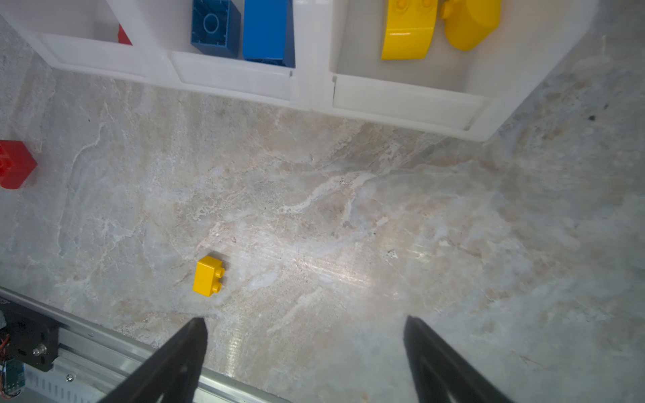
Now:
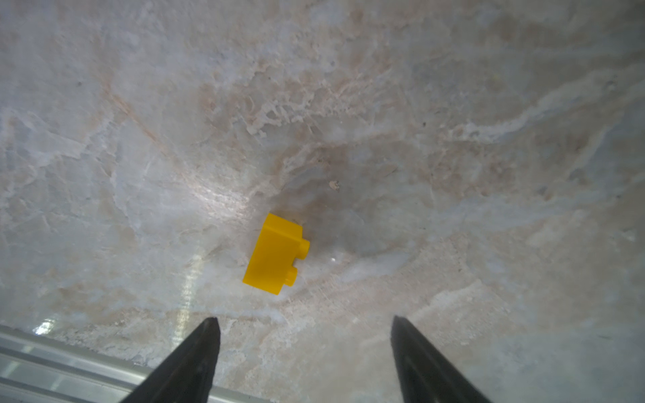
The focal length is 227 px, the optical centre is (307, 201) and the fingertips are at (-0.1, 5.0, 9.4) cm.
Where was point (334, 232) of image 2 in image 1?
[238, 263]
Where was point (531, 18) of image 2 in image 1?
[295, 161]
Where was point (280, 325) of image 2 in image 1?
[221, 319]
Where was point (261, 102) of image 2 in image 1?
[197, 206]
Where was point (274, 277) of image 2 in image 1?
[207, 289]
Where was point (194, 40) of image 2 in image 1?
[170, 187]
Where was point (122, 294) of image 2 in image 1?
[146, 303]
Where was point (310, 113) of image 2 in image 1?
[217, 208]
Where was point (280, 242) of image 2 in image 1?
[205, 270]
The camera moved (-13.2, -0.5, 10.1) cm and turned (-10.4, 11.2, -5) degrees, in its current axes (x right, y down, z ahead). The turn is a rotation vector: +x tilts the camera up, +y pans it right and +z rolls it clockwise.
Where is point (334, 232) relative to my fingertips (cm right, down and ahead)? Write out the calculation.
Same point in image 1: (238, 263)
Lens distortion: small
Corrected for the turn = (238, 263) rotated by (10.4, -11.2, 5) degrees = (185, 215)
Disparity in x = 185 - 334 = -149 px
Pixels from centre = 185 - 307 = -122 px
Depth = (focal length * move right - pixels from centre * move ahead) / disparity = (227 * (-13.2) - (-122) * 10.1) / (-149) = (-2996.4 - (-1232.2)) / (-149) = -1764.2 / (-149) = 11.8 cm
Right of the camera = (x - centre x) * depth / focal length = (334 - 307) * 11.8 / 227 = 1.4 cm
Down from the camera = (y - centre y) * depth / focal length = (232 - 201) * 11.8 / 227 = 1.6 cm
From the fingertips = (right, down, depth) - fingertips = (1.4, 1.6, 11.8) - (-0.1, 5.0, 9.4) = (1.5, -3.4, 2.4) cm
If I closed now, would that point be between the fingertips? no
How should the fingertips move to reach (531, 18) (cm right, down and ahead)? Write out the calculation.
Same point in image 1: (295, 161)
Lens distortion: small
Corrected for the turn = (295, 161) rotated by (10.4, -11.2, 5) degrees = (253, 112)
Disparity in x = 253 - 531 = -278 px
Pixels from centre = 253 - 307 = -54 px
Depth = (focal length * move right - pixels from centre * move ahead) / disparity = (227 * (-13.2) - (-54) * 10.1) / (-278) = (-2996.4 - (-545.4)) / (-278) = -2451 / (-278) = 8.8 cm
Right of the camera ≈ 8.8 cm
Down from the camera ≈ -6.7 cm
From the fingertips = (right, down, depth) - fingertips = (8.8, -6.7, 8.8) - (-0.1, 5.0, 9.4) = (8.9, -11.7, -0.6) cm
If I closed now, would that point be between the fingertips? no
